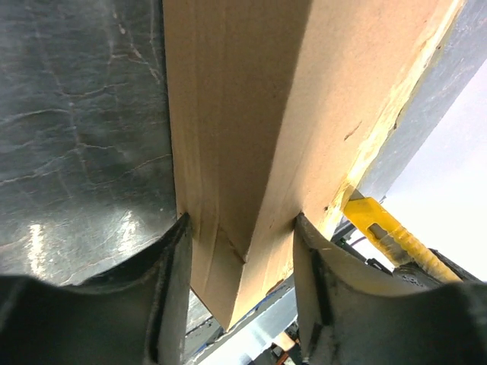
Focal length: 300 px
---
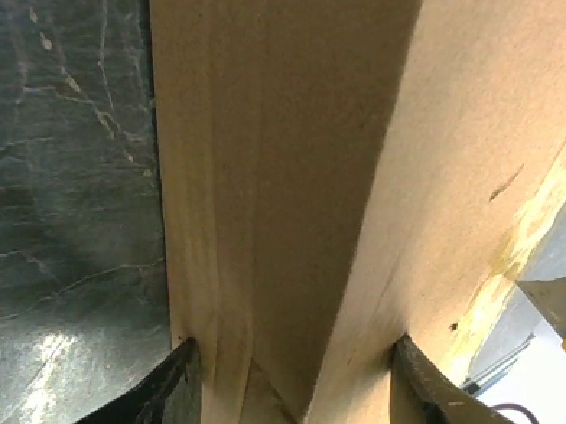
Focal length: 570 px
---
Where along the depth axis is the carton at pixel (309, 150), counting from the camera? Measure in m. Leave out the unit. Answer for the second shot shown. 0.075
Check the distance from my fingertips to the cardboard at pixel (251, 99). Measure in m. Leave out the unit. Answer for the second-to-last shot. 0.084
